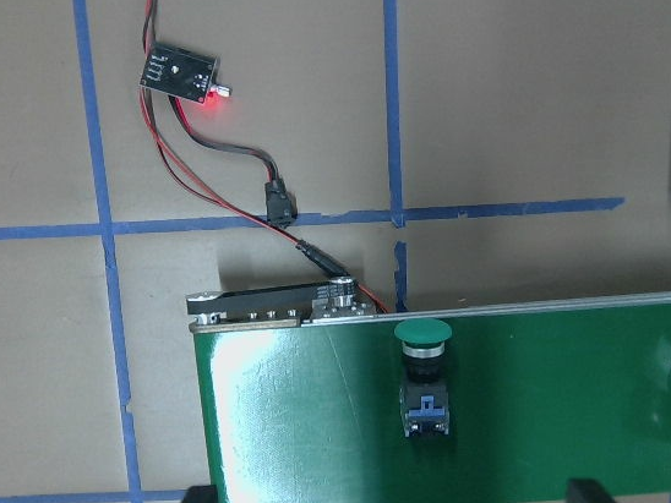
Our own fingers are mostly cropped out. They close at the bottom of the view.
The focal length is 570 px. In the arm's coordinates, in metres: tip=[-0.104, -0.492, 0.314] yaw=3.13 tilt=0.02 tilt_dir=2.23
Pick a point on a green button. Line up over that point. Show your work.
Green button: pixel (418, 332)
Spot straight below the gripper: (359, 326)
Offset right in the image: about 0.041 m
Offset up in the image: about -0.003 m
Image right, in the arm's axes = (cos(yaw), sin(yaw)) = (cos(3.13), sin(3.13)) = (-1.000, 0.012)
Image up, in the arm's axes = (-sin(yaw), cos(yaw)) = (-0.012, -1.000)
Move = offset right * image right + offset up * image up = 0.041 * (-1.000, 0.012) + (-0.003) * (-0.012, -1.000) = (-0.041, 0.003) m
New position = tip + move = (-0.104, -0.492) + (-0.041, 0.003) = (-0.145, -0.489) m
Length of the move = sqrt((-0.041)^2 + 0.003^2) = 0.041 m
Lined up already (within 0.02 m)? 0.041 >= 0.02, so no
